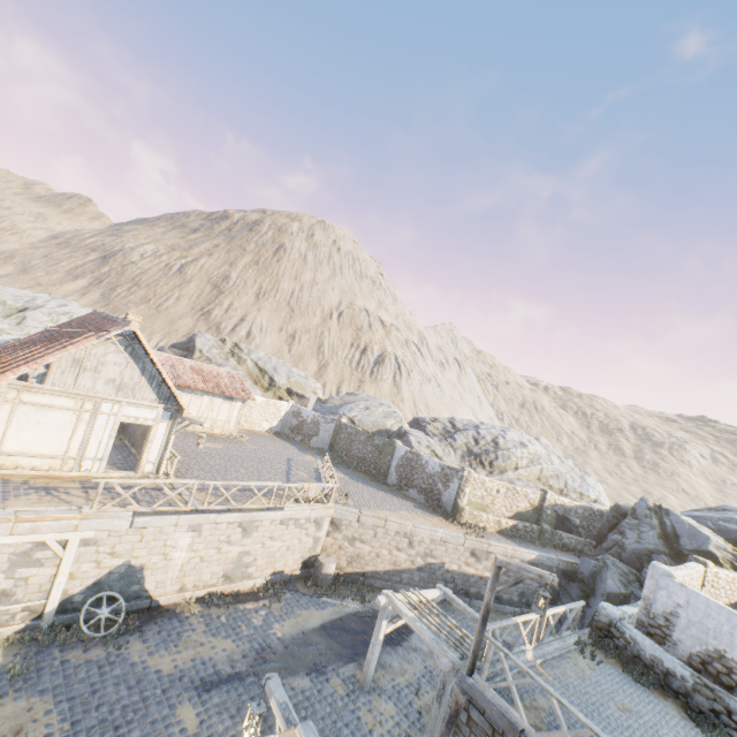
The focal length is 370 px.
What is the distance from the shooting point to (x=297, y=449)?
1172 inches

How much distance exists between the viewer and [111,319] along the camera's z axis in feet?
50.0

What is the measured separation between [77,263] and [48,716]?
77097 millimetres

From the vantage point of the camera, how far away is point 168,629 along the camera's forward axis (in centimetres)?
1214

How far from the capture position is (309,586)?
55.5 ft

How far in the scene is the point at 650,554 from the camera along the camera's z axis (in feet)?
63.9

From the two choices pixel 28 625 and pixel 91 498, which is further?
pixel 91 498

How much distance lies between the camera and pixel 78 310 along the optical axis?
34.2m

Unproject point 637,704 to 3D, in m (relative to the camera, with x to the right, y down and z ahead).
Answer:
(7.37, 9.19, 10.09)

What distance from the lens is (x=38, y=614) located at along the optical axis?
10.7 metres

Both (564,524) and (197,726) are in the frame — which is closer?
(197,726)

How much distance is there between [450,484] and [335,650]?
1248cm

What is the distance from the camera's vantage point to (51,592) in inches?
421

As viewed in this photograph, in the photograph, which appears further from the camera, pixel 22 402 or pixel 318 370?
pixel 318 370

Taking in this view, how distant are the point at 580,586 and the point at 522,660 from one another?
12450mm

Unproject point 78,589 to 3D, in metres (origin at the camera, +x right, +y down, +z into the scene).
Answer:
(-8.85, 6.74, 11.26)

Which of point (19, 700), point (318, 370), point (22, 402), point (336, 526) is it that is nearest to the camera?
point (19, 700)

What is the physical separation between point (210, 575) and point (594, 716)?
12831 mm

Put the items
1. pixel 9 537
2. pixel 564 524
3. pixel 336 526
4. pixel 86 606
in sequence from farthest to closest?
1. pixel 564 524
2. pixel 336 526
3. pixel 86 606
4. pixel 9 537

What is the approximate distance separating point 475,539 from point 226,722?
14.0m

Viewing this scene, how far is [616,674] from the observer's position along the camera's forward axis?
1125cm

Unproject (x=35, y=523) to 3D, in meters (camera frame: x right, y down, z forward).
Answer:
(-9.20, 4.27, 10.16)

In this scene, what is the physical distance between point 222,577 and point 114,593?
383 centimetres
